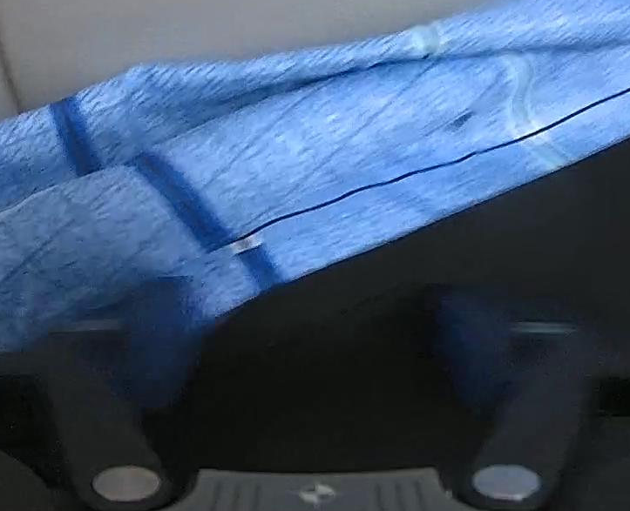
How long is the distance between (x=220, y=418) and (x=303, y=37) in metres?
0.112

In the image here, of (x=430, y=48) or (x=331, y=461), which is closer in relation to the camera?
(x=331, y=461)

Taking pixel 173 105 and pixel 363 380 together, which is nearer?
pixel 363 380

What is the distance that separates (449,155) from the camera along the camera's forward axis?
17.9 centimetres

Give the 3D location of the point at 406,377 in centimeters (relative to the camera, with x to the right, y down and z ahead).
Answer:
(2.0, 2.7, 14.0)

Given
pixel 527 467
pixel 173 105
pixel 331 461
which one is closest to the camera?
pixel 527 467

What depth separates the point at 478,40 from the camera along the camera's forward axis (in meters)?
0.177

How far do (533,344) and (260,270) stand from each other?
0.278 ft

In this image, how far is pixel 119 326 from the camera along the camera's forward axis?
4.15 inches

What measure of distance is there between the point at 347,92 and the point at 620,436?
12.5 cm

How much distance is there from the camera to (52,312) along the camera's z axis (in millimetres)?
151

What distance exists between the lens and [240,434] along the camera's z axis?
133 mm

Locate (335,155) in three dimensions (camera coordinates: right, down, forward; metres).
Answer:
(0.006, -0.027, 0.172)

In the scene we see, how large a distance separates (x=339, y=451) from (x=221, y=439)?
0.95 inches

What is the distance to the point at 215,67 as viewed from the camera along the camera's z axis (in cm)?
16.5

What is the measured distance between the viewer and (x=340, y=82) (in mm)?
171

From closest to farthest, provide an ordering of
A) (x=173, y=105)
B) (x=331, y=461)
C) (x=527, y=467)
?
(x=527, y=467) → (x=331, y=461) → (x=173, y=105)

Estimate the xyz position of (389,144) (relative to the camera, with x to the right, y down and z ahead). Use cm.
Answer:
(2.0, -3.0, 17.6)

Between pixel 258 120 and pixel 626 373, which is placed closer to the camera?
pixel 626 373

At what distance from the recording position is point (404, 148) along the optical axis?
0.178m

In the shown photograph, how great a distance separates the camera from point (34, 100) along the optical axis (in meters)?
0.169

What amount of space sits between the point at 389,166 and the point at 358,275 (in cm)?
3.2

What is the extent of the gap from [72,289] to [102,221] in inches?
0.73
